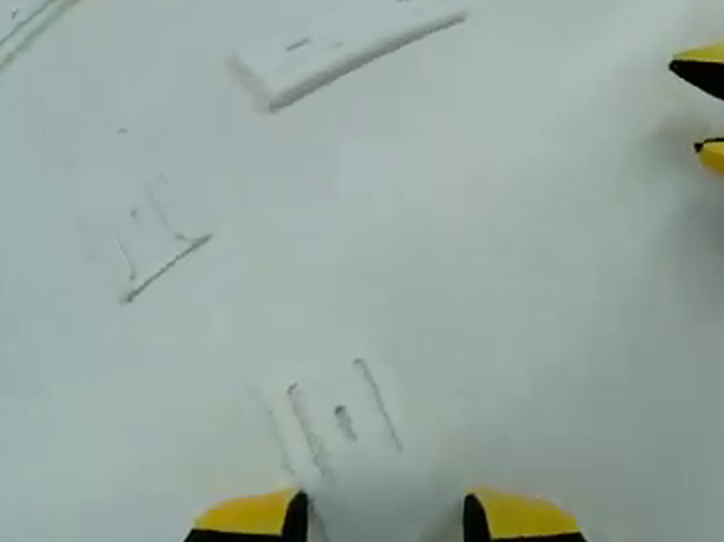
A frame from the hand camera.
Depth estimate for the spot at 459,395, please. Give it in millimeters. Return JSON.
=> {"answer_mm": 143}
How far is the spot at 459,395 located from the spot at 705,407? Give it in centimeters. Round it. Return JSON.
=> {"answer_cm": 13}
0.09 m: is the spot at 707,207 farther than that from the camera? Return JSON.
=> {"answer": true}
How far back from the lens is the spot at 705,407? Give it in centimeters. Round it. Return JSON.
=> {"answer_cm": 14}
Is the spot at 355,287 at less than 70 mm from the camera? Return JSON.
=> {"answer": false}
